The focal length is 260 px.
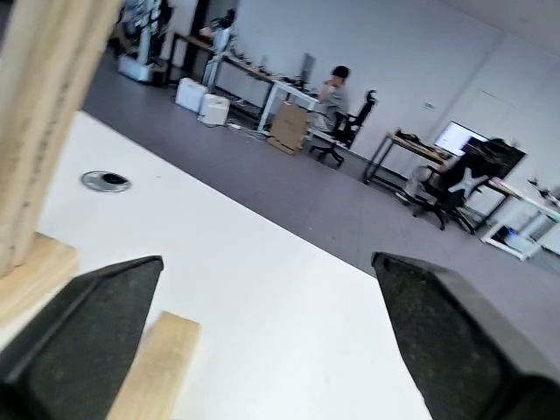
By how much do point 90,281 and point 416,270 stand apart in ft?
0.28

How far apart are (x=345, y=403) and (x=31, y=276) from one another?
0.818 ft

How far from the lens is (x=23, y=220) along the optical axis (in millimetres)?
154

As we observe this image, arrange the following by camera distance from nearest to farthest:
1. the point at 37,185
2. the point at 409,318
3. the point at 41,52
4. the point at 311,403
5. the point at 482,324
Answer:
the point at 482,324 < the point at 409,318 < the point at 41,52 < the point at 37,185 < the point at 311,403

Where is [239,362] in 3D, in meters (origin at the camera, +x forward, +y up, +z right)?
(0.208, -0.104, -0.029)

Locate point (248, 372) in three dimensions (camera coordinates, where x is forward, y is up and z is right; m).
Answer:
(0.205, -0.109, -0.022)

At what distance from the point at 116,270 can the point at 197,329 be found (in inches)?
5.40

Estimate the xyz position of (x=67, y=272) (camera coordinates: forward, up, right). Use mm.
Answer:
(199, -31, -156)

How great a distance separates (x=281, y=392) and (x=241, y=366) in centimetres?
3.7

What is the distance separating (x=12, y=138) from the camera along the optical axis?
12.1 cm

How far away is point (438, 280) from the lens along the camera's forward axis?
66 millimetres

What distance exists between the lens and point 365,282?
36.1 centimetres

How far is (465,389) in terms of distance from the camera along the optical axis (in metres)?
0.06

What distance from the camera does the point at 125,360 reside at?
0.248 feet

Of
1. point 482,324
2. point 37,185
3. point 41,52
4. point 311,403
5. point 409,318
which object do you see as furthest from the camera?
point 311,403

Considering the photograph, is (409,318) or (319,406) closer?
(409,318)

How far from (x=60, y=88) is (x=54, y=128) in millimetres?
22

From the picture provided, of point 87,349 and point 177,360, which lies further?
point 177,360

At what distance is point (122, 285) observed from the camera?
0.07 m

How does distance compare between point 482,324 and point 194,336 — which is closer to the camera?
point 482,324

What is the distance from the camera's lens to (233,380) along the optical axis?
0.645 feet

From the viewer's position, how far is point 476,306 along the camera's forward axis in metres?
0.06

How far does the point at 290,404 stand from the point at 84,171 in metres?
0.33
